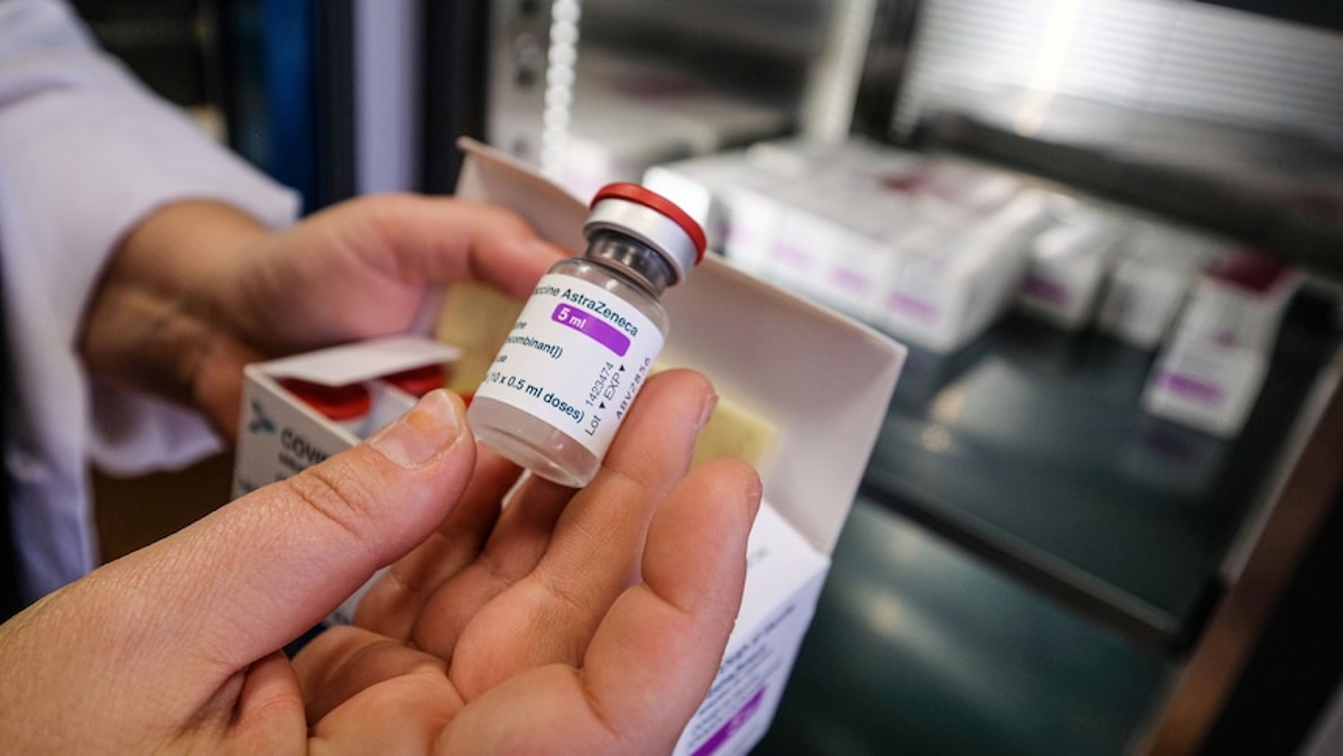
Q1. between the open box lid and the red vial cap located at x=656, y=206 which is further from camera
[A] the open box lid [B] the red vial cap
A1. A

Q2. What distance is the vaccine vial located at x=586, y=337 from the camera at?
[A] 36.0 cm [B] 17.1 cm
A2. B

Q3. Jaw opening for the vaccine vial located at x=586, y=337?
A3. 2.3 cm

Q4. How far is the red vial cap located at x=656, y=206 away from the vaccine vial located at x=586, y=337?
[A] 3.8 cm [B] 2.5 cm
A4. B

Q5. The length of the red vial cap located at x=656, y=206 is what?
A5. 1.9 cm

